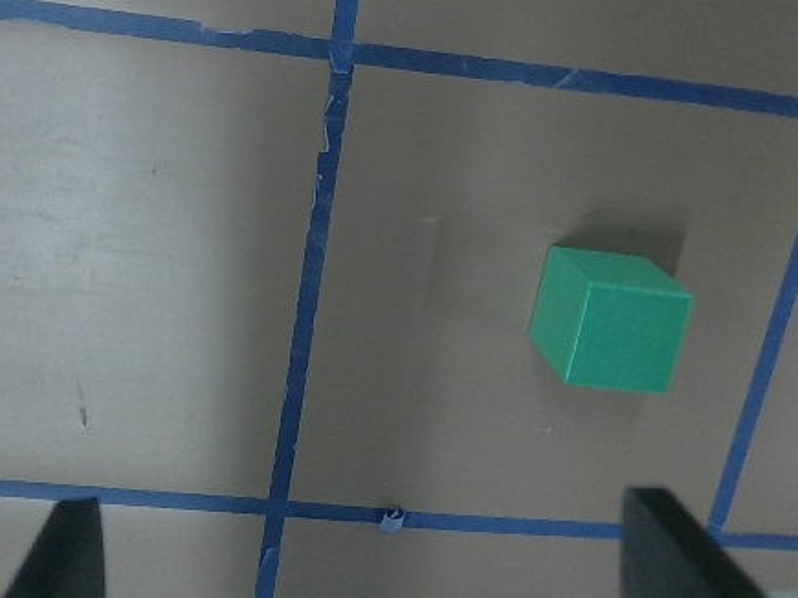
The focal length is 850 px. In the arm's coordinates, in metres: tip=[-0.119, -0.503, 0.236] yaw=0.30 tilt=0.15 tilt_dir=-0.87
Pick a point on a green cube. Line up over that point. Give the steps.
Green cube: at (611, 314)
Going straight down, the gripper lands at: (287, 199)
Error right in the image ~ 0.138 m
Error up in the image ~ -0.046 m
Image right, in the arm's axes = (cos(yaw), sin(yaw)) = (cos(0.30), sin(0.30)) = (0.955, 0.296)
Image up, in the arm's axes = (-sin(yaw), cos(yaw)) = (-0.296, 0.955)
Move = error right * image right + error up * image up = 0.138 * (0.955, 0.296) + (-0.046) * (-0.296, 0.955) = (0.145, -0.003) m
Target = tip + move = (-0.119, -0.503) + (0.145, -0.003) = (0.026, -0.506) m
Length of the move = sqrt(0.145**2 + (-0.003)**2) = 0.145 m
Lined up before the move (within 0.02 m)? 0.145 >= 0.02, so no
